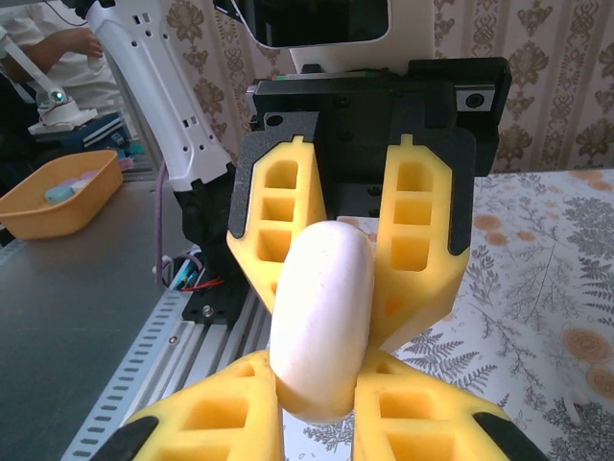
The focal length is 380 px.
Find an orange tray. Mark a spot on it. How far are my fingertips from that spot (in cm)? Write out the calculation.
Where the fingertips would meet: pixel (314, 373), depth: about 9.3 cm
Orange tray: pixel (26, 213), depth: about 63.4 cm
Forward = object depth - fingertip depth = 63.4 - 9.3 = 54.1 cm
Right of the fingertips: about -48.6 cm
Down from the fingertips: about -6.4 cm
Total distance = sqrt(forward^2 + right^2 + down^2) = sqrt(54.1^2 + (-48.6)^2 + (-6.4)^2) = 73.0 cm
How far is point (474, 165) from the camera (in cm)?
11.1
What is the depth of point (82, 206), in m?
0.677
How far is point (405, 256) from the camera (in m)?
0.110
